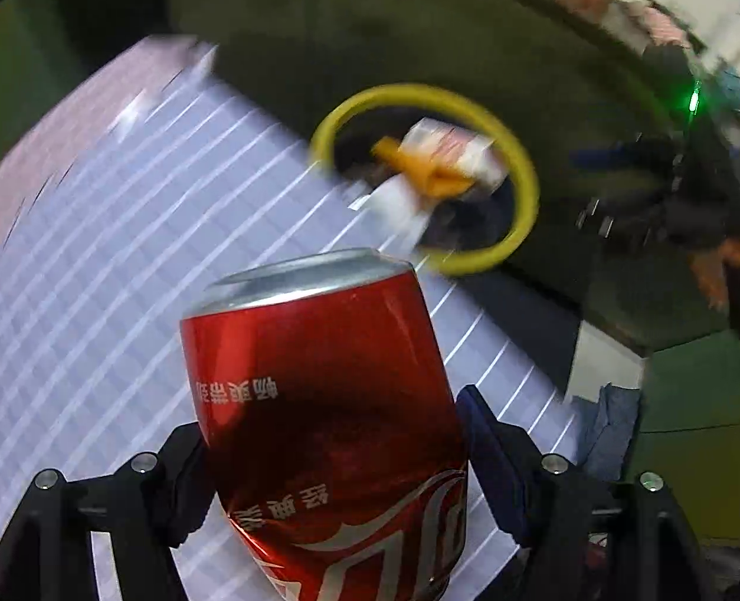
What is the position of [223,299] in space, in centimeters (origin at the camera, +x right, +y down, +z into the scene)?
(-3.2, 0.0, 7.4)

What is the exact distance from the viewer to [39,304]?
7.69 inches

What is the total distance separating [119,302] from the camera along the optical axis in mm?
209

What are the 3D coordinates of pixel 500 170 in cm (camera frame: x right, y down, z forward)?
(13.7, -13.4, 34.4)

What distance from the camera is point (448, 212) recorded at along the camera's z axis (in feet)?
1.197

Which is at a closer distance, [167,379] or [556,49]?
[167,379]

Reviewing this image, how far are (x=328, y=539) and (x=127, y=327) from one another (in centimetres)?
20.5

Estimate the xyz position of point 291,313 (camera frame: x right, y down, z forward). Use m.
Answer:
(-0.016, 0.003, 0.072)

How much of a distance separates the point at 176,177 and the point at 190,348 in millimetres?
227

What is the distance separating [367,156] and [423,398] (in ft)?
1.227

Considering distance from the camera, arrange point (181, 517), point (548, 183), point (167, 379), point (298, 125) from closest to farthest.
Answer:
point (181, 517) → point (167, 379) → point (548, 183) → point (298, 125)

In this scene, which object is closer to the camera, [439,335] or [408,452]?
[408,452]

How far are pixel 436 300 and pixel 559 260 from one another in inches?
31.37

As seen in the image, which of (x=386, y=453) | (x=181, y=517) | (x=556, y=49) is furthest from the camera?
(x=556, y=49)

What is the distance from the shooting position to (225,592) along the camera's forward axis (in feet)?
0.535

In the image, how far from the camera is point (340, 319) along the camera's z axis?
76mm

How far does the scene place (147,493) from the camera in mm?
61

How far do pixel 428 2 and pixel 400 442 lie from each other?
616mm

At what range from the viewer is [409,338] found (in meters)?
0.085

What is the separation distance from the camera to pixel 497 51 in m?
0.462

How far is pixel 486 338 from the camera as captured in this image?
24.1cm

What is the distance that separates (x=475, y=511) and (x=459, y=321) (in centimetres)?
13.0
